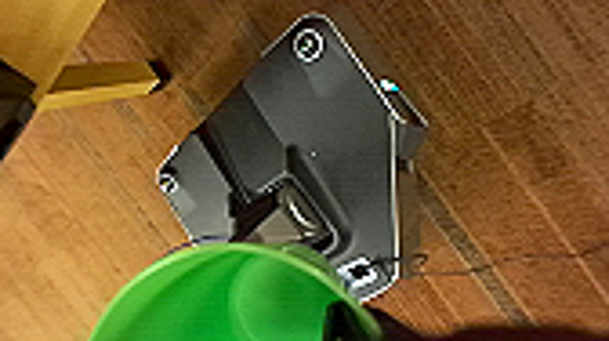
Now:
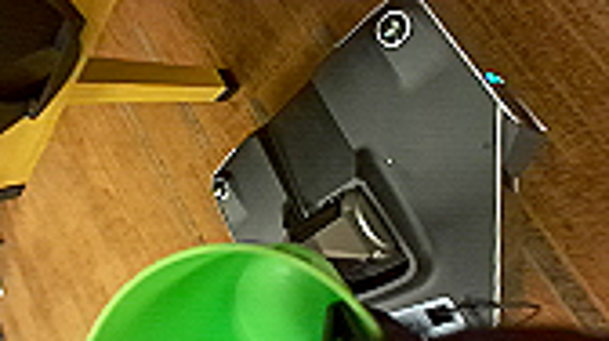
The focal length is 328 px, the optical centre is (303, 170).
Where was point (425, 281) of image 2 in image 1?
[347, 247]
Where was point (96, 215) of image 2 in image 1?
[30, 212]
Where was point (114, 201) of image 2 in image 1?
[49, 196]
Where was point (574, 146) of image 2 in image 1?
[455, 125]
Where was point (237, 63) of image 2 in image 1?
[167, 53]
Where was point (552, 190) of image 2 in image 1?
[441, 159]
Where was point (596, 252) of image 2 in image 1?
[472, 204]
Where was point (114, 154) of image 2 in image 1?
[42, 148]
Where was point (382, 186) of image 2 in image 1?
[308, 177]
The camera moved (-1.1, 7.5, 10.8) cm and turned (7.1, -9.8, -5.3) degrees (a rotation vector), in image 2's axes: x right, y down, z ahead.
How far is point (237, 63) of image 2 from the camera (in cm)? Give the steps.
Match in image 1: (167, 53)
Lens distortion: small
Without the rotation = (167, 53) rotated by (-7.1, 9.8, 5.3) degrees = (241, 93)
Parallax in y = 93 − 63 = 30 px
Pixels from centre = 93 − 170 = -77 px
Depth = (focal length × move down − pixels from centre × move ahead) / parallax = (328 × 7.5 − (-77) × 10.8) / 30 = (2460 − (-831.6)) / 30 = 3291.6 / 30 = 109.7 cm
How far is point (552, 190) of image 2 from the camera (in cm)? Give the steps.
Match in image 1: (441, 159)
Lens distortion: small
Without the rotation = (441, 159) rotated by (-7.1, 9.8, 5.3) degrees = (513, 218)
Parallax in x = 513 − 552 = -39 px
Pixels from centre = 513 − 303 = 210 px
Depth = (focal length × move right − pixels from centre × move ahead) / parallax = (328 × (-1.1) − 210 × 10.8) / (-39) = (-360.8 − 2268) / (-39) = -2628.8 / (-39) = 67.4 cm
